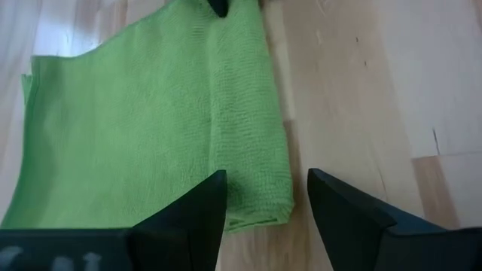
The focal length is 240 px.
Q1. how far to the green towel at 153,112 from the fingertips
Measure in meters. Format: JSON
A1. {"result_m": 0.099}

